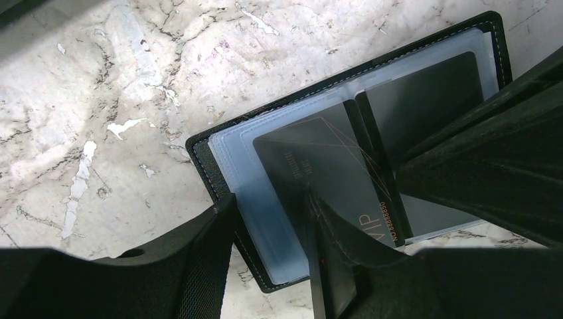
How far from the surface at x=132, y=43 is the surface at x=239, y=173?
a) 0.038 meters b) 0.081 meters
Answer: b
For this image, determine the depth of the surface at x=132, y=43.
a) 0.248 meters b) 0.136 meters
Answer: b
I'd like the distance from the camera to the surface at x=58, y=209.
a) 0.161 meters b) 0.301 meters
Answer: a
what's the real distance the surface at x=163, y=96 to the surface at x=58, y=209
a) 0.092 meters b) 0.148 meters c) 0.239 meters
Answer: a
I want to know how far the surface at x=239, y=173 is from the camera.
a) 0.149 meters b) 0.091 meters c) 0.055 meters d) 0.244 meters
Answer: a
